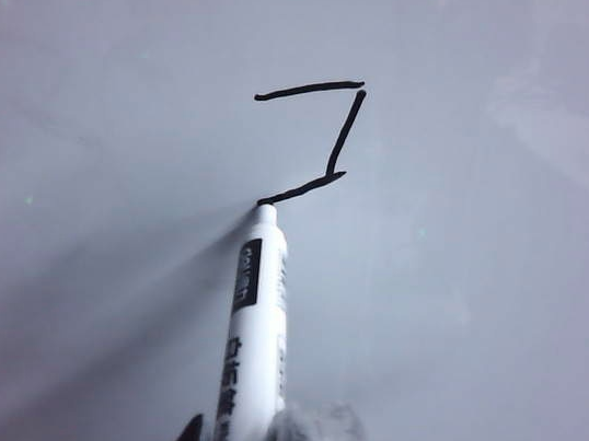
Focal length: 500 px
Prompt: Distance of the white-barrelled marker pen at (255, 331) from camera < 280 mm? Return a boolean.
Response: True

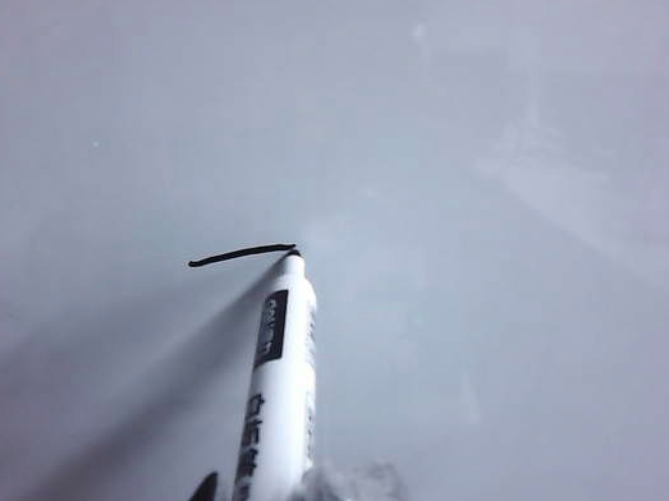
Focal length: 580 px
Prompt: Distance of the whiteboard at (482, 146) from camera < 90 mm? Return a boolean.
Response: False

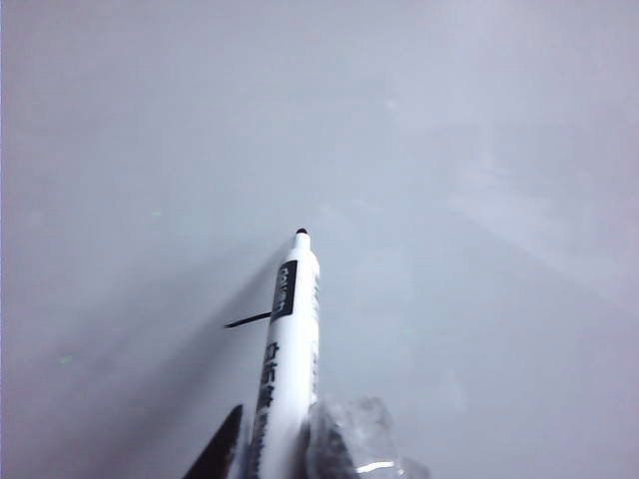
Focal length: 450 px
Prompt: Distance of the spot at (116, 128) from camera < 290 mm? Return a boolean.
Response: True

